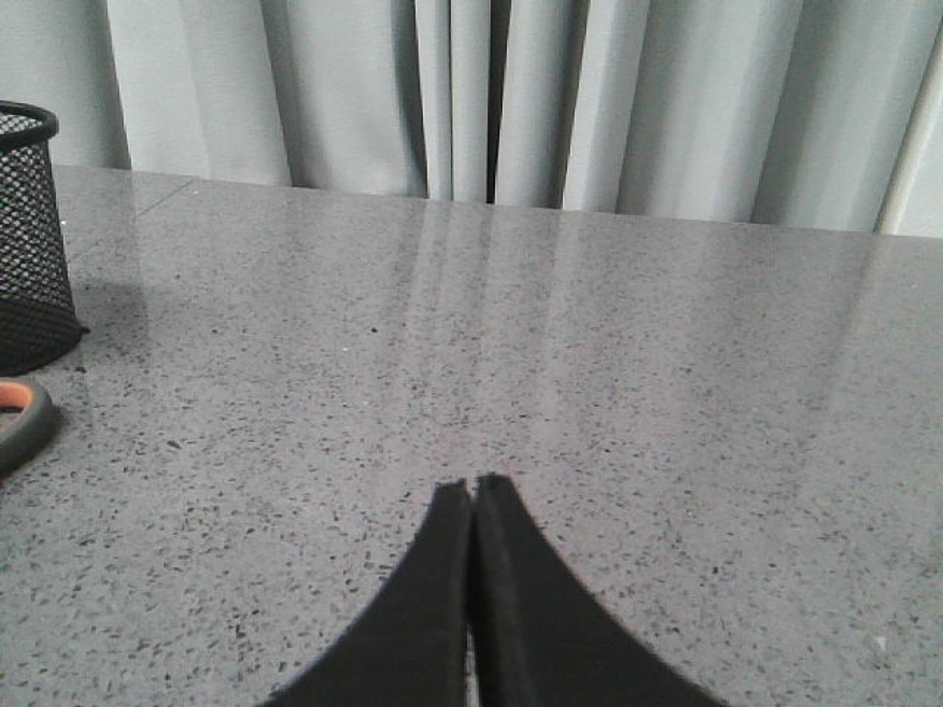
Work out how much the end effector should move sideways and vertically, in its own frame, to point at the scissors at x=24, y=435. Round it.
To center the scissors at x=24, y=435 on the tool axis, the gripper moves 15 centimeters left and 5 centimeters down.
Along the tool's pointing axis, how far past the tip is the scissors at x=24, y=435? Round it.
That'd be 12 centimeters.
